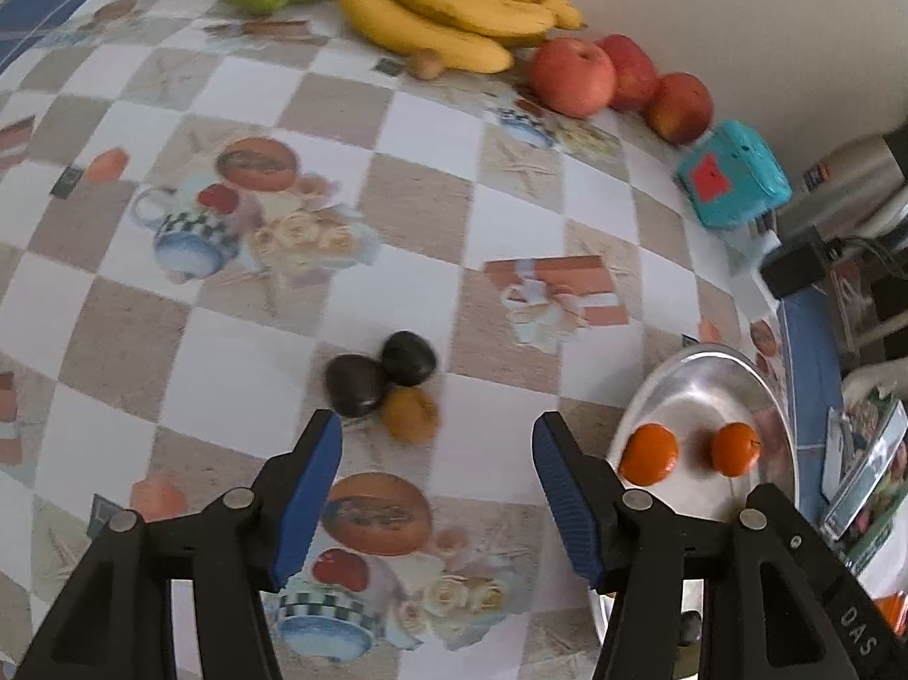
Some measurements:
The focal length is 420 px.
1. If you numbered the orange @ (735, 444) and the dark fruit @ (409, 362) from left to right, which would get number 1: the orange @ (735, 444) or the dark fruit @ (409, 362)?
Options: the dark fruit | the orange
the dark fruit
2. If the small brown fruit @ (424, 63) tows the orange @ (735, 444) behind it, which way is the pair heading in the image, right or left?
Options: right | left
left
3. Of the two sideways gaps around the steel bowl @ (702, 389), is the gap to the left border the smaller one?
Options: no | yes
no
